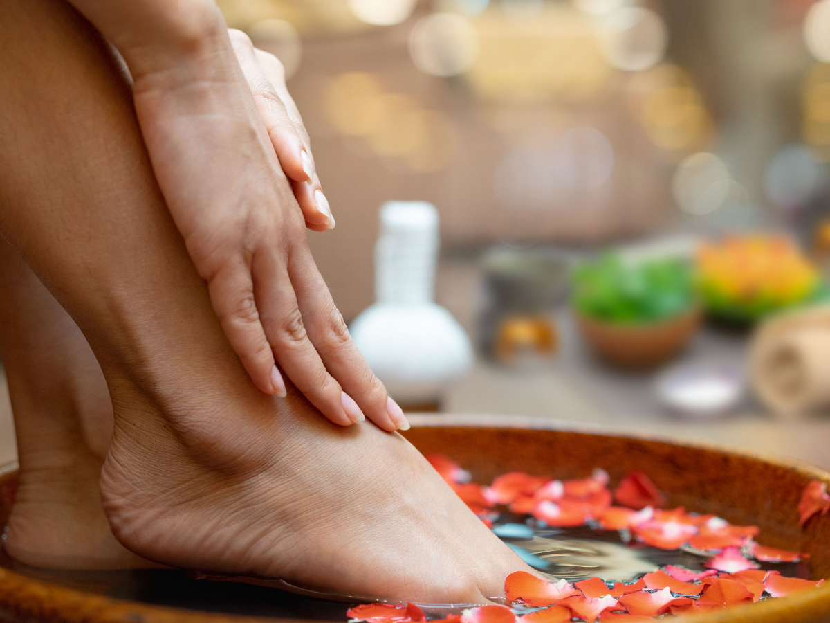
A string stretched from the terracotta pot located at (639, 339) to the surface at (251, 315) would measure 87.1cm.
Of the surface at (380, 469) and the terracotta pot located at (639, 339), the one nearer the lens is the surface at (380, 469).
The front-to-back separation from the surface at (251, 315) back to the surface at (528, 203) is 95.7cm.
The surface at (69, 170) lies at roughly 42.4cm from the camera.
